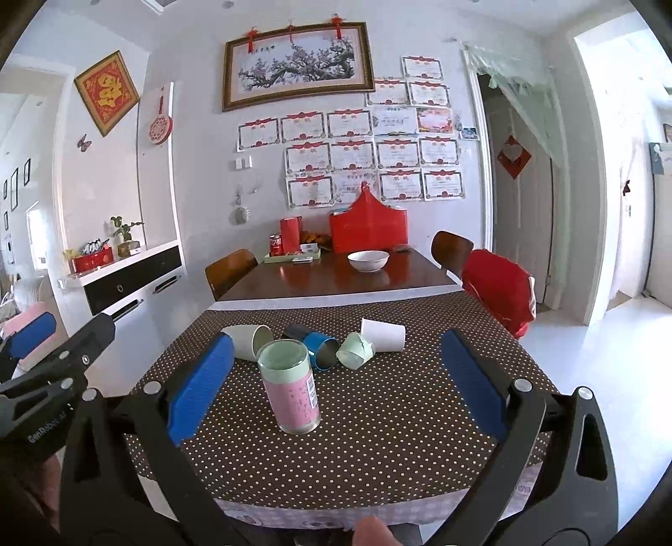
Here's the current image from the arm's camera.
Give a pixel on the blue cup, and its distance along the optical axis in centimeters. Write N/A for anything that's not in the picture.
(321,351), 46.0 centimeters
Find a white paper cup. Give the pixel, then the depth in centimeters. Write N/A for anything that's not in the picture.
(383,334), 48.9 centimeters
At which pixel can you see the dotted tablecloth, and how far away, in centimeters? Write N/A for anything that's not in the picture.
(377,420), 33.8 centimeters
